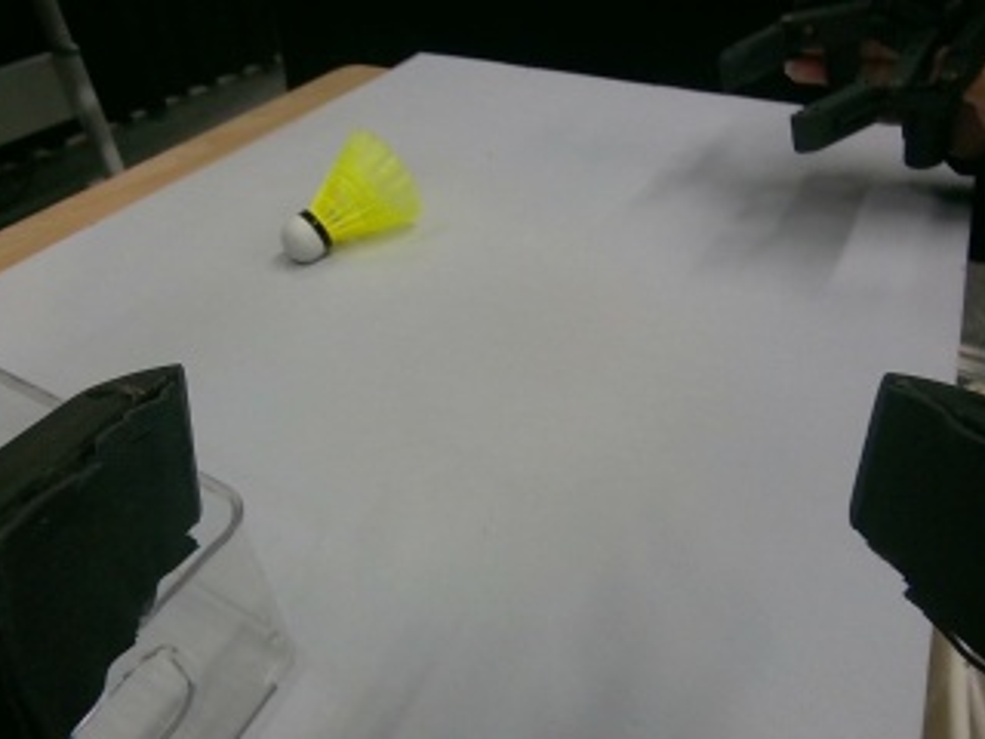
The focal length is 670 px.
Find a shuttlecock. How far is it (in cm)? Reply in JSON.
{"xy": [346, 198], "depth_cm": 39.0}
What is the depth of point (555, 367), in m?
0.319
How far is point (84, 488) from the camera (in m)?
0.068
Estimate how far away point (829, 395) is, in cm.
30.0
